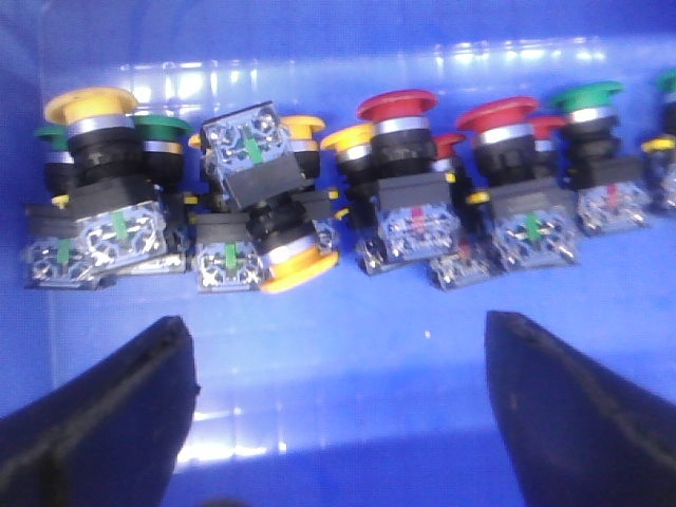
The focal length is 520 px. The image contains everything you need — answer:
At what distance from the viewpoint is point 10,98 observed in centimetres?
24.7

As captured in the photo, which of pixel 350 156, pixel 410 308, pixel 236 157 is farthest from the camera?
pixel 410 308

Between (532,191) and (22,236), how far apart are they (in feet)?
0.783

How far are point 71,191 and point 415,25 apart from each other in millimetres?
199

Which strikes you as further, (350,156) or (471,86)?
(471,86)

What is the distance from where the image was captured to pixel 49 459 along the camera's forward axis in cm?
6.1

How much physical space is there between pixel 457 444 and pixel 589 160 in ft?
0.540

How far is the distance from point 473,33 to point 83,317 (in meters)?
0.262

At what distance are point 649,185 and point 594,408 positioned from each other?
24.9 centimetres

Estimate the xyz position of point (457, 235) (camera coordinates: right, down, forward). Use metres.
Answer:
(0.054, 0.002, 0.233)

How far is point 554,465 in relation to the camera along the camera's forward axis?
8.4cm

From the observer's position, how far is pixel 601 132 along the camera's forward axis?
265 mm

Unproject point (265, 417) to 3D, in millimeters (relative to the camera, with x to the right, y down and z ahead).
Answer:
(-39, 99, 276)

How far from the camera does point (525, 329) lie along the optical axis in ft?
0.318

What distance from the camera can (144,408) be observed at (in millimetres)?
84

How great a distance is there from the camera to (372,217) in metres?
0.252

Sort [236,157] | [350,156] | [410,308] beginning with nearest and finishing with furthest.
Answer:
[236,157] < [350,156] < [410,308]

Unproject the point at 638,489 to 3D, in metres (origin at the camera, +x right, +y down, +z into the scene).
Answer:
(0.037, 0.032, 0.065)

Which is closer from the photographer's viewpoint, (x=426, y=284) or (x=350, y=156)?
(x=350, y=156)

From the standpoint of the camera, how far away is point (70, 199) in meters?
0.218

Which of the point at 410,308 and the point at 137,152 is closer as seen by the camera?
the point at 137,152

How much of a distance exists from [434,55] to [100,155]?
0.184 m

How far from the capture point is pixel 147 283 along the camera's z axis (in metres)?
0.276
